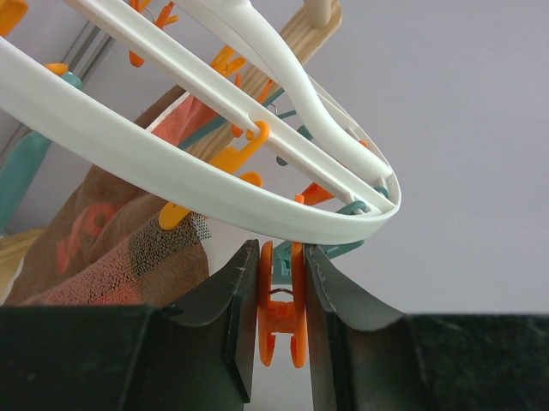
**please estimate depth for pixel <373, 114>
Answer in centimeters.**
That's 51.1 centimeters.

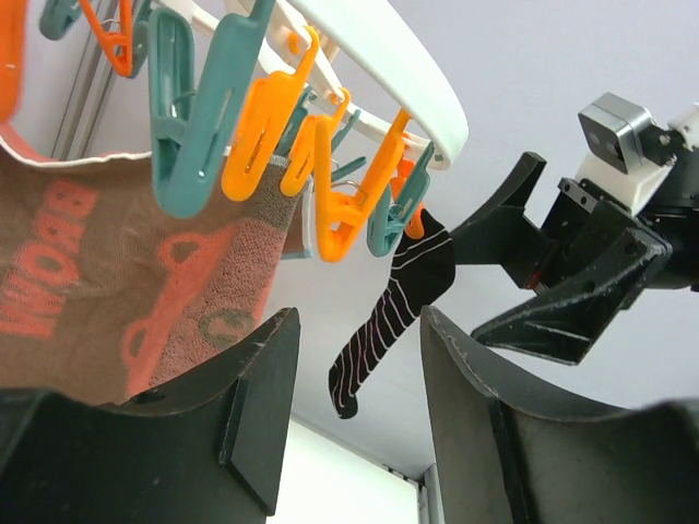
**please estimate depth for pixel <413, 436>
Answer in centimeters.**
That's 72.2 centimeters.

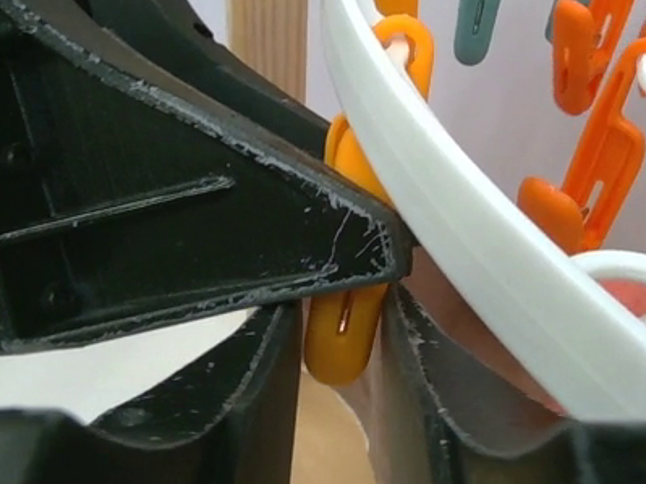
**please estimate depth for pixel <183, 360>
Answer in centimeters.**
That's 62.4 centimeters.

